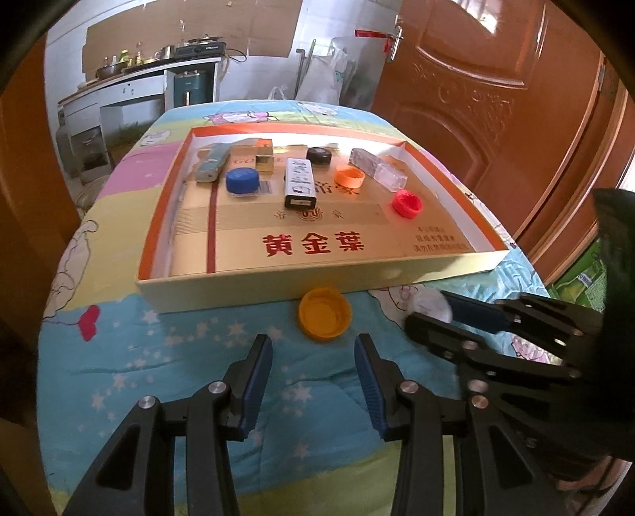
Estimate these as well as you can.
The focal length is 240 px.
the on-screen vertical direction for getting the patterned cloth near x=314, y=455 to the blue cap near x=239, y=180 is up
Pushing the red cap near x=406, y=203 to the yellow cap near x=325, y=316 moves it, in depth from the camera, closer
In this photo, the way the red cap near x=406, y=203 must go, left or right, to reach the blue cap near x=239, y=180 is left.
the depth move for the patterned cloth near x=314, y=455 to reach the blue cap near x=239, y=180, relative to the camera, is farther
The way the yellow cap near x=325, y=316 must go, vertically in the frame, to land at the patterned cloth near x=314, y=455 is down.
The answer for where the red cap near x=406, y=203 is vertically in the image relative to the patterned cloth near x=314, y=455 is up.
